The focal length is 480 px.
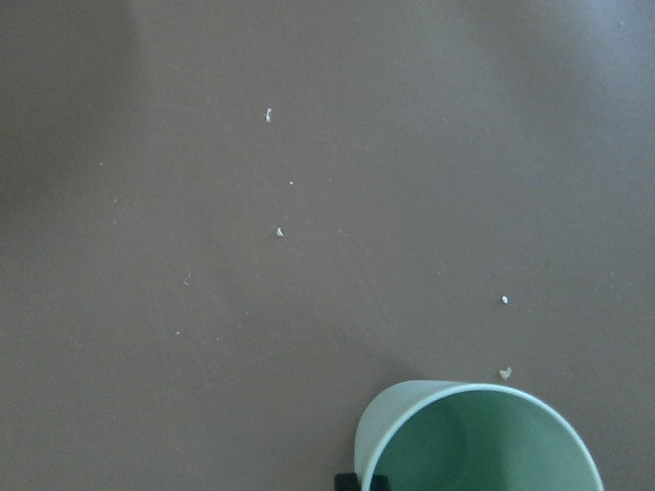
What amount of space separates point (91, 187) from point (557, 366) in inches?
9.51

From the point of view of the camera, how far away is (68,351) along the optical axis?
224 millimetres

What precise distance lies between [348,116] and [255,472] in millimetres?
177

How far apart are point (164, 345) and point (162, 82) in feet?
0.431

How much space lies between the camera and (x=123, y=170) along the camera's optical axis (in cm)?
23.5

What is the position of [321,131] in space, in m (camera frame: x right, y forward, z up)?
(-0.003, 0.239, 0.059)

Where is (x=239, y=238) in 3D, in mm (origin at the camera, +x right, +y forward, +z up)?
(-43, 232, 5)

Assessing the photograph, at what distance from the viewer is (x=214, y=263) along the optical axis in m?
0.230

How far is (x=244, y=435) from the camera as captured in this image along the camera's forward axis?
22.0cm

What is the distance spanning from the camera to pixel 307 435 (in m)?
0.221

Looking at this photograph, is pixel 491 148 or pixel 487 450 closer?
pixel 487 450

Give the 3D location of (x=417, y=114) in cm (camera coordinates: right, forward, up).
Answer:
(4.5, 24.1, 6.8)

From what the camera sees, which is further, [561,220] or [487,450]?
[561,220]

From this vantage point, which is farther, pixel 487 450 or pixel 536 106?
pixel 536 106

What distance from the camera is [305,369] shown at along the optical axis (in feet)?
0.737

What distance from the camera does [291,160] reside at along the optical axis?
0.237 metres

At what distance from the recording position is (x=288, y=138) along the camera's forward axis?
0.239 m

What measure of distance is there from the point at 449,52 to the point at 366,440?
0.194 m

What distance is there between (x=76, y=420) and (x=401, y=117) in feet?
0.701

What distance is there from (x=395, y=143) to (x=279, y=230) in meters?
0.073

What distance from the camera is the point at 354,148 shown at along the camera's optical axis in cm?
23.9
